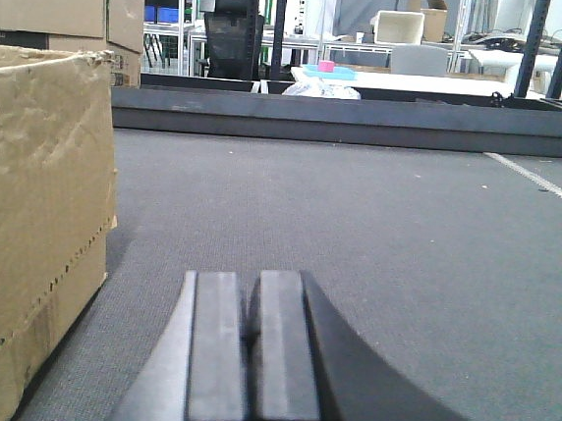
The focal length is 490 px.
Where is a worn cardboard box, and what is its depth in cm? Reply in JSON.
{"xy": [24, 149], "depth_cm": 26.3}
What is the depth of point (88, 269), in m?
0.384
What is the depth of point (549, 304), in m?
0.444
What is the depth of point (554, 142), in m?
0.990
